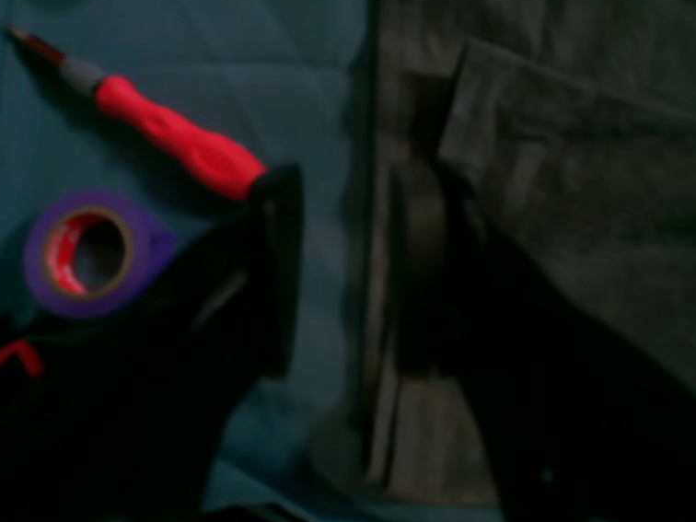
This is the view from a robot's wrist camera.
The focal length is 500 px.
Relative to the camera, is the T-shirt at x=667, y=209 nearer than the blue cloth at x=226, y=5? Reply YES or NO.
Answer: YES
Say whether the spot at pixel x=381, y=334 is located less than 8 cm from the camera that shot this. Reply YES or NO.
Answer: NO
What depth does the camera see the purple tape roll at x=90, y=252 at? Answer in a sentence.
Answer: The distance between the lens and the purple tape roll at x=90, y=252 is 20.6 cm.
What's the camera's distance to the red-handled screwdriver at x=171, y=132? Answer in a sentence.
Answer: Relative to the camera, the red-handled screwdriver at x=171, y=132 sits at a depth of 19.7 cm.
please estimate depth for the spot at pixel x=266, y=118
Answer in a sentence.
Answer: The depth of the spot at pixel x=266, y=118 is 20.6 cm.
How far apart are the red-handled screwdriver at x=171, y=132 and the purple tape roll at x=90, y=252 in real space, point to point? Answer in a sentence.
Answer: The purple tape roll at x=90, y=252 lies at a distance from the red-handled screwdriver at x=171, y=132 of about 6.0 cm.
